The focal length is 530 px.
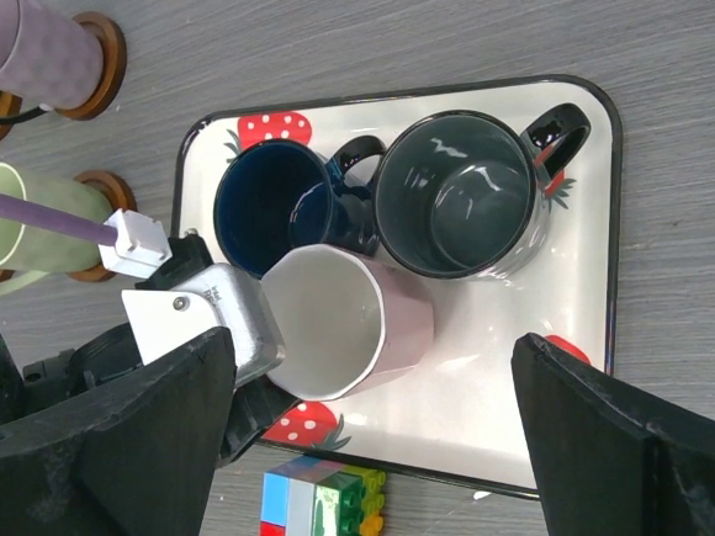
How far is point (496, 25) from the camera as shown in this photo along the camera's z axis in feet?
1.217

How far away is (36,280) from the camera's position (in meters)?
0.573

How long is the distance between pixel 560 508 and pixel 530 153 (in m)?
0.204

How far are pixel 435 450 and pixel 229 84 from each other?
13.77 inches

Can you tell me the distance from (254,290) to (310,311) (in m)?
0.108

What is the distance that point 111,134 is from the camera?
1.768ft

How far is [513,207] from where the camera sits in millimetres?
345

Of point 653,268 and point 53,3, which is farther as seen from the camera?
point 53,3

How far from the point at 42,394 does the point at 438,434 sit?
239mm

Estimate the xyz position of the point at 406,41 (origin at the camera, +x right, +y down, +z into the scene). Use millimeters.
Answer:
(37, -170, 401)

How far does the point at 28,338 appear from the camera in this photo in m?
0.572

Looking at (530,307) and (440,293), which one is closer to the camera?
(530,307)

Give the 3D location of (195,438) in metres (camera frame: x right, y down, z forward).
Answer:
(-0.036, 0.038, 0.119)

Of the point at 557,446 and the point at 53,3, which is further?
the point at 53,3

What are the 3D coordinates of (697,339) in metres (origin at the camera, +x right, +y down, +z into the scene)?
(0.199, 0.042, 0.300)

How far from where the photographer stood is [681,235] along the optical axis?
0.308 m

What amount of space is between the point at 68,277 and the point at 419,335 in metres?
0.395

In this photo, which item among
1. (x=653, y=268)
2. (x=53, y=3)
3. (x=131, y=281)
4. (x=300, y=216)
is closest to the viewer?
(x=653, y=268)

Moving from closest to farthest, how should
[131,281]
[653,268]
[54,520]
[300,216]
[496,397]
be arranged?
[54,520] < [653,268] < [496,397] < [300,216] < [131,281]

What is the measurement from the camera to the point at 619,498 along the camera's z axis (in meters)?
0.081

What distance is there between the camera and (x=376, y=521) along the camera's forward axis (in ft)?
1.198

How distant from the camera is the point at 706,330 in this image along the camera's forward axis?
29.7 cm

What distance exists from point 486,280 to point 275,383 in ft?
0.516
